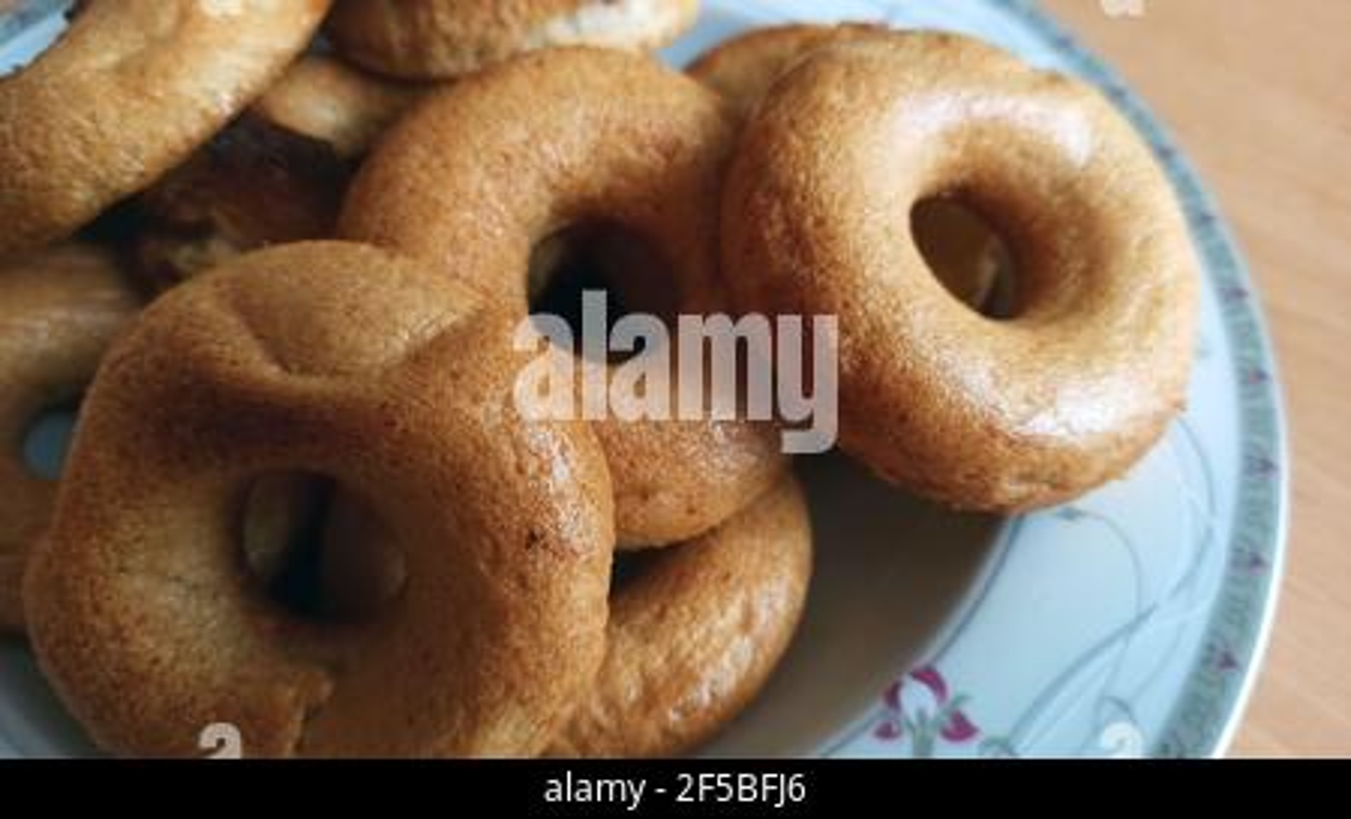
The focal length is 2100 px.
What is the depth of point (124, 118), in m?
0.30
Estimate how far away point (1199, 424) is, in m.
0.33
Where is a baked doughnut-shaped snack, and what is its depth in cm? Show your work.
Position in the image: (385, 448)
Opposite edges: (61, 508), (607, 538)
Apparent span = √((607 − 61)² + (538 − 508)²) = 547 px
Physical span ≈ 7.2 cm
Distance = focal length × physical span ÷ apparent span = 2100 × 7.2 ÷ 547 = 27.6 cm
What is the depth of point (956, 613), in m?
0.31
